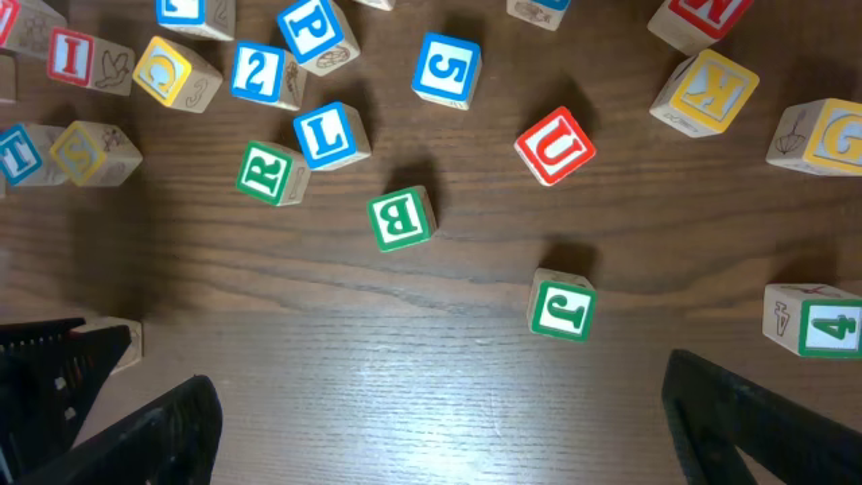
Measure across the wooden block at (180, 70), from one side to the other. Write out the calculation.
Actual size ≈ 3.5 cm
Edge pixels: (161, 101), (193, 51)
Apparent size = √((193 − 161)² + (101 − 51)²) = 59 px
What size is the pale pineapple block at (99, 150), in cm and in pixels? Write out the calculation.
Actual size ≈ 4.1 cm
Edge pixels: (71, 179), (119, 131)
Apparent size = √((119 − 71)² + (179 − 131)²) = 68 px
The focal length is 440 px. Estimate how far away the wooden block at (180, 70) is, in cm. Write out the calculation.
Distance from the camera = focal length × actual size / apparent size = 440 × 3.5 / 59 = 26.1 cm
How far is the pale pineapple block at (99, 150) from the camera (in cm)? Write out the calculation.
Distance from the camera = focal length × actual size / apparent size = 440 × 4.1 / 68 = 26.5 cm
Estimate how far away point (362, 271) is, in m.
0.28
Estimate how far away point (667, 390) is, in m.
0.09
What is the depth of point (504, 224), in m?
0.26
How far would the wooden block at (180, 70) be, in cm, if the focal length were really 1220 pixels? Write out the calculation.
Distance from the camera = focal length × actual size / apparent size = 1220 × 3.5 / 59 = 72.4 cm
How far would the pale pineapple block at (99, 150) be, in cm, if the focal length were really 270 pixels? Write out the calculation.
Distance from the camera = focal length × actual size / apparent size = 270 × 4.1 / 68 = 16.3 cm
